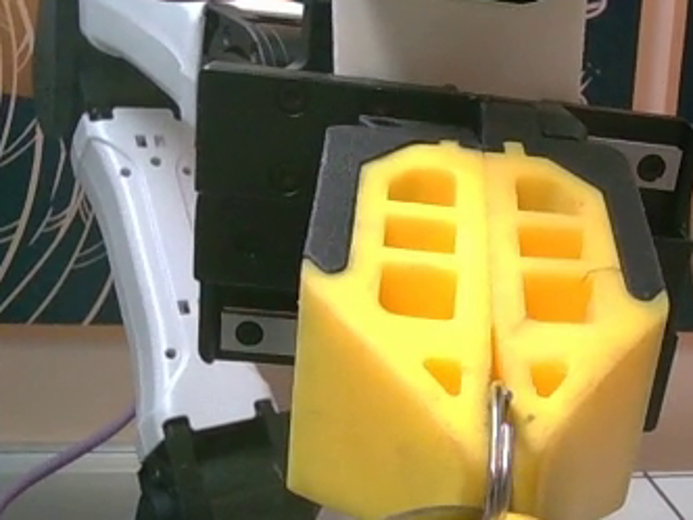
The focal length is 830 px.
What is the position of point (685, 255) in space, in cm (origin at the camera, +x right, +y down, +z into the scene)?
(7.2, -0.1, 16.8)

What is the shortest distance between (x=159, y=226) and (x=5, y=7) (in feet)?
1.143

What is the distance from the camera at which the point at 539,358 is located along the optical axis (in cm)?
9.9

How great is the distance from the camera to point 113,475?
715 mm

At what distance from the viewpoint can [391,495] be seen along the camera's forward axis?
0.099 m

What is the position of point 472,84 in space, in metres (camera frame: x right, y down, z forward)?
(0.026, -0.035, 0.165)

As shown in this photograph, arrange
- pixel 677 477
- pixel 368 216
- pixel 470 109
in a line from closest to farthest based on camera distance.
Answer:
pixel 368 216
pixel 470 109
pixel 677 477

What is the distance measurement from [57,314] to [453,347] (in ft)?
2.323

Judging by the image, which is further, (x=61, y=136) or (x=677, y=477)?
(x=677, y=477)

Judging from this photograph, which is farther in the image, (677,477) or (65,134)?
(677,477)

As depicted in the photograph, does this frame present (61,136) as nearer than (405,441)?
No

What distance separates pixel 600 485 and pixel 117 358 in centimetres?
70.4

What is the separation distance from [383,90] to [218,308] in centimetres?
5.6

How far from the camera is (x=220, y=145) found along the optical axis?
0.155 m

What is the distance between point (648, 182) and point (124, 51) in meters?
0.333

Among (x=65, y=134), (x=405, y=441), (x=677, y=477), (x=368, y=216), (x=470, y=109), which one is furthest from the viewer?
(x=677, y=477)

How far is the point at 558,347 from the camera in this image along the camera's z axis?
10.1cm

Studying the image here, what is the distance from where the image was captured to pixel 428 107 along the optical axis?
0.505 ft

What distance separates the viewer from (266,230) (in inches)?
6.39

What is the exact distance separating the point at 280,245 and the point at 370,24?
46mm

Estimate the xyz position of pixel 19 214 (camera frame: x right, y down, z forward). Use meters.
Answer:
(-0.273, -0.039, 0.740)

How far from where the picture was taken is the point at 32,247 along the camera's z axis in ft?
2.446

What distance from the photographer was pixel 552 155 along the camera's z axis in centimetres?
13.7
